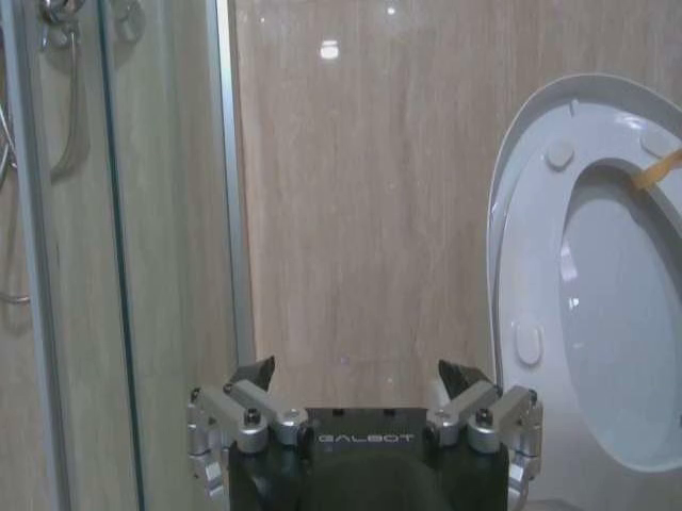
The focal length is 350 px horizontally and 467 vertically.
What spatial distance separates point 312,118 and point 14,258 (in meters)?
0.70

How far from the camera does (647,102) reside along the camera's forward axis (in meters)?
0.46

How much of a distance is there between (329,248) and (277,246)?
0.382 ft

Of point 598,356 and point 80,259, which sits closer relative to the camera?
point 598,356

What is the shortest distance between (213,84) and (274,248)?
285 millimetres

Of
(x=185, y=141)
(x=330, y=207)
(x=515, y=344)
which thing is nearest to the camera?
(x=515, y=344)

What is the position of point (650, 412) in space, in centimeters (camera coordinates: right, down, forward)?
(42.5, 15.9, 47.3)

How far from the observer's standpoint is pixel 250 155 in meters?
0.76

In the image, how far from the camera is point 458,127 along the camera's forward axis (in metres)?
0.74

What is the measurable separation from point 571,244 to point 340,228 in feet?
1.42

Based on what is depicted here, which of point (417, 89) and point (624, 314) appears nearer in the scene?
point (624, 314)

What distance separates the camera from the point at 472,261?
75.9cm

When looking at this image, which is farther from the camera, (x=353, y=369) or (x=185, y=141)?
(x=353, y=369)

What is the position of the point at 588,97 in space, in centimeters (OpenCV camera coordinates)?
(33.7, -16.9, 47.0)

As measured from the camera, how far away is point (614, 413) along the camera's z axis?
0.47 meters

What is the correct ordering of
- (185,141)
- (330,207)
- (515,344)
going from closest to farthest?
1. (515,344)
2. (185,141)
3. (330,207)

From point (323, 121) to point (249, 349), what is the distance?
1.340 ft

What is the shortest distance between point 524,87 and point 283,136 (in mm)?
527

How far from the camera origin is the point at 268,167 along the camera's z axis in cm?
76.1

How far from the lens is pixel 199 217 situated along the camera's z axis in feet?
2.24

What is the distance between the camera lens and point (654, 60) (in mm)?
732

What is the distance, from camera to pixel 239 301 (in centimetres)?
74.6

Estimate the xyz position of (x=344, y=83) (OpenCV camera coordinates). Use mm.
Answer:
(0, -288, 747)
